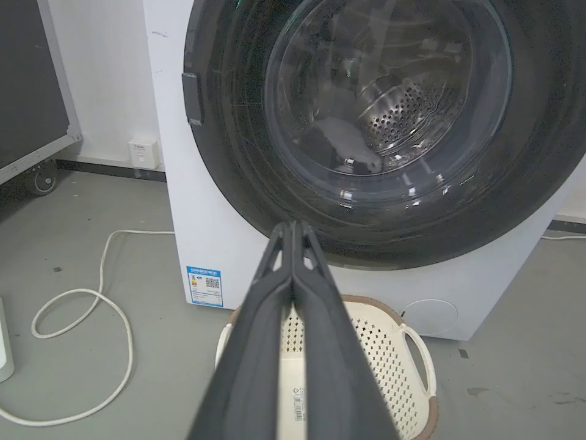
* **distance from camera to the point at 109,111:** 101.2 cm
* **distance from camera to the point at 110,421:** 48.1 cm
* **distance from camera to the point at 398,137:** 43.2 cm
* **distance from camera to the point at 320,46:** 37.0 cm
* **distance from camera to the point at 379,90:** 40.0 cm
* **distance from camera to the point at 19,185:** 100.7 cm
